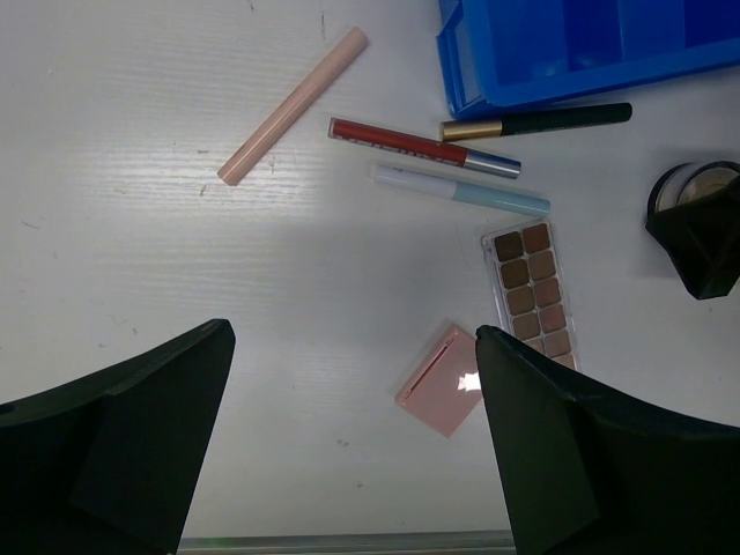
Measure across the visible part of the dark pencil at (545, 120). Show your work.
Actual size: about 13.3 cm
Edges: (440, 132), (632, 111)
Size in the image = sqrt((632 - 440)^2 + (132 - 111)^2) = 193 px
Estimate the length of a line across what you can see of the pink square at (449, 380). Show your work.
Actual size: about 5.5 cm
Edges: (422, 360), (478, 402)
Size in the image = sqrt((478 - 422)^2 + (402 - 360)^2) = 70 px
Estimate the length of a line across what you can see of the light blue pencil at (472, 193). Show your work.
Actual size: about 12.8 cm
Edges: (373, 172), (550, 210)
Size in the image = sqrt((550 - 373)^2 + (210 - 172)^2) = 181 px
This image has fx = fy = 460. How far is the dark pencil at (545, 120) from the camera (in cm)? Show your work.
Depth = focal length * actual size / size in the image = 460 * 13.3 / 193 = 31.7 cm
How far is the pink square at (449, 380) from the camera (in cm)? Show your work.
Depth = focal length * actual size / size in the image = 460 * 5.5 / 70 = 36.1 cm
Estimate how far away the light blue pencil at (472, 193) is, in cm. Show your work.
Depth = focal length * actual size / size in the image = 460 * 12.8 / 181 = 32.5 cm
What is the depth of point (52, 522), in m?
0.070
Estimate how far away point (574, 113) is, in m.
0.302
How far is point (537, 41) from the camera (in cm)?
29.9
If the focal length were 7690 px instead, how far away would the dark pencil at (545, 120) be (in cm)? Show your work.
Depth = focal length * actual size / size in the image = 7690 * 13.3 / 193 = 529.9 cm
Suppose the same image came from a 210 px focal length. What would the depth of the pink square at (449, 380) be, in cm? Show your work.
Depth = focal length * actual size / size in the image = 210 * 5.5 / 70 = 16.5 cm
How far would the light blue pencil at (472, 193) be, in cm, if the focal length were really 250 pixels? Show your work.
Depth = focal length * actual size / size in the image = 250 * 12.8 / 181 = 17.7 cm
